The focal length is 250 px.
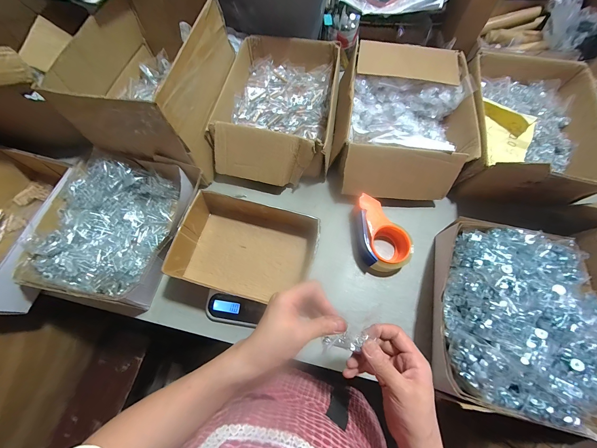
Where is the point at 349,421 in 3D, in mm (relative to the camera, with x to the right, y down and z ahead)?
(74, 286, 364)

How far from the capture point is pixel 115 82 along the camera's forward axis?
0.577 metres

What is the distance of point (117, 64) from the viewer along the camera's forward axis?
1.857ft

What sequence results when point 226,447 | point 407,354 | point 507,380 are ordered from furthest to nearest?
point 507,380, point 407,354, point 226,447

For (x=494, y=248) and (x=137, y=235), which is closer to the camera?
(x=494, y=248)

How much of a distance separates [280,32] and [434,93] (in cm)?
43.2

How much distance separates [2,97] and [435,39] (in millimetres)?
1004

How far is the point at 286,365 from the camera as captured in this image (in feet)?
1.451

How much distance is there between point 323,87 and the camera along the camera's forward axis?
2.091ft

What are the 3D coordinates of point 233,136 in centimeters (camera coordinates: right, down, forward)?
(-14.1, -18.8, 54.0)

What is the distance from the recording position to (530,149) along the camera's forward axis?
0.590m

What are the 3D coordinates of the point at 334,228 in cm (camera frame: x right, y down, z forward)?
(8.5, 1.0, 59.2)

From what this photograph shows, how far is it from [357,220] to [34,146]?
0.782 metres

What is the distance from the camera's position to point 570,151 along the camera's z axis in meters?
0.576

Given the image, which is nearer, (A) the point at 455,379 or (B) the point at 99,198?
(A) the point at 455,379

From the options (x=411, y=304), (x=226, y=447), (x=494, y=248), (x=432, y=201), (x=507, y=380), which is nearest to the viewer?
(x=226, y=447)

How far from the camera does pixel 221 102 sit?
0.563m

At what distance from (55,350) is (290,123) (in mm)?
836

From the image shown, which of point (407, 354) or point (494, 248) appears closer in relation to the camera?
point (407, 354)

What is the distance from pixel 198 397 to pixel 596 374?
0.526 meters

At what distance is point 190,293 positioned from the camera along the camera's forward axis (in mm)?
518

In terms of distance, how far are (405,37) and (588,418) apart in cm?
87.6

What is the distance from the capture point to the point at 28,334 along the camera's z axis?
0.567m
